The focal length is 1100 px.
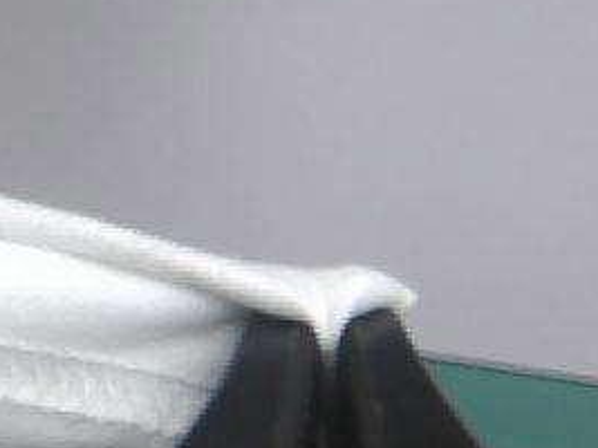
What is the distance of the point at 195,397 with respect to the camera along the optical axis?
0.430 ft

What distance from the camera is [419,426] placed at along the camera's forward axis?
95mm

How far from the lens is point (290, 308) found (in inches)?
4.75

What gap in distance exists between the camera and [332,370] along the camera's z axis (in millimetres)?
111

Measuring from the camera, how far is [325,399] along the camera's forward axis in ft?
0.37

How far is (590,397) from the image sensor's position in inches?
19.79
